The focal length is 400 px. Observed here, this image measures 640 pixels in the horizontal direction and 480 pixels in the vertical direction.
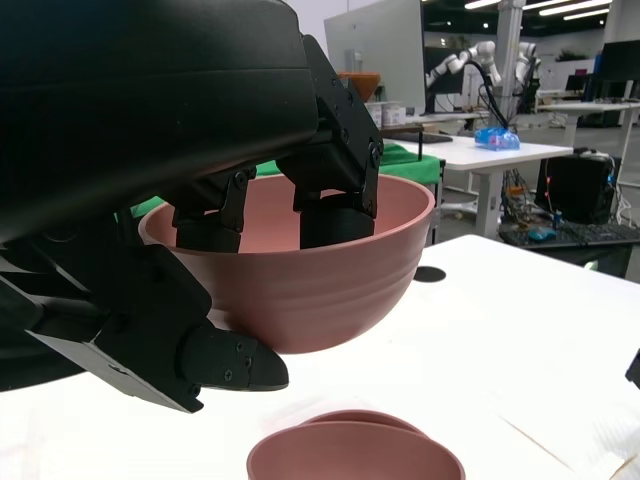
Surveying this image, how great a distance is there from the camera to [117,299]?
83 mm

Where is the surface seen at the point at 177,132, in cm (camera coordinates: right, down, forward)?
(-2.4, -1.8, 6.4)

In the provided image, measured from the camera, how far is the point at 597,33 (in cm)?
459.3

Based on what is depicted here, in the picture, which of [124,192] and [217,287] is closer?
[124,192]

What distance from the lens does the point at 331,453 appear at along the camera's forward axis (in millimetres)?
253

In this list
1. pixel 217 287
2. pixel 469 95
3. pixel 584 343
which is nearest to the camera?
pixel 217 287

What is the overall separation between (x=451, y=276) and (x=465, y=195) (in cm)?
296.3

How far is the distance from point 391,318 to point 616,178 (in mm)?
2546

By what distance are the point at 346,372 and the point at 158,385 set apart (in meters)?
0.339

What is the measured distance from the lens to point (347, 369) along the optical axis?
1.366 ft

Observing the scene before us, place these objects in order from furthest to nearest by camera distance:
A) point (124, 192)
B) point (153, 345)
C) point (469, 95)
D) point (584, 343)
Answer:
point (469, 95) → point (584, 343) → point (153, 345) → point (124, 192)

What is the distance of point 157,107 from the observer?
6.2 centimetres

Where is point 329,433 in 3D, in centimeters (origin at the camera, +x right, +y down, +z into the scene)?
(0.2, 12.5, 25.5)

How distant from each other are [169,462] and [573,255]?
126.4 cm

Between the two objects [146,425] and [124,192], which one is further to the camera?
[146,425]

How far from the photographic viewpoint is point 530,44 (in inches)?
98.19

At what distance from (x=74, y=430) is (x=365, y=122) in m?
0.389

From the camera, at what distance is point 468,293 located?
0.549 metres

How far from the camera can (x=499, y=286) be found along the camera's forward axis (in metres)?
0.562

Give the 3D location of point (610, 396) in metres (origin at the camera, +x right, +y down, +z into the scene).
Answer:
(0.257, 0.141, 0.354)

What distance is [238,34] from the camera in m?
0.074

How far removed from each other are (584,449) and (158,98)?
1.251ft

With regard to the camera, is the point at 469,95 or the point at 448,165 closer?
the point at 448,165
